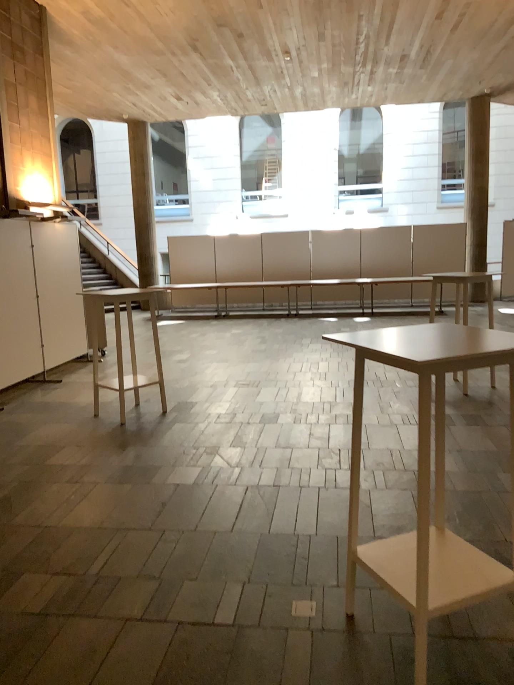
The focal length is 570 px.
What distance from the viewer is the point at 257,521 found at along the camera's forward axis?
3.21 meters

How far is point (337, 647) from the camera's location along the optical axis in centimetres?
219

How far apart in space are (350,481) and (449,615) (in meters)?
0.66

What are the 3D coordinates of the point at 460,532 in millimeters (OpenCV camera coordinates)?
(1078, 1041, 3014)

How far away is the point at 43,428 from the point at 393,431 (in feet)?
9.82

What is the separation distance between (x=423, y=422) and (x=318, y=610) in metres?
1.05

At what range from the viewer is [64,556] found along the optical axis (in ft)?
9.52

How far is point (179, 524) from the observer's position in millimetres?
3215

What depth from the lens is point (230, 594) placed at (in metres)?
2.55

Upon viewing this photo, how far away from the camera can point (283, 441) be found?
14.8 feet

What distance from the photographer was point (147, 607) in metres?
2.47

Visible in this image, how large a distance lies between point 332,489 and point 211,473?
845 millimetres

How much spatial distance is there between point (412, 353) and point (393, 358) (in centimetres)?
7

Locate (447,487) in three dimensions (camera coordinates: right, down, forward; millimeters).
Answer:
(1179, 938, 3529)

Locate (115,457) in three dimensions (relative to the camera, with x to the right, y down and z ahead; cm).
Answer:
(-105, 92, 428)

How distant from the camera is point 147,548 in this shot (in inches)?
117

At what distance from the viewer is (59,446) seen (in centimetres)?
452

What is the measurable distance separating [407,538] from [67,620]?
1484 millimetres
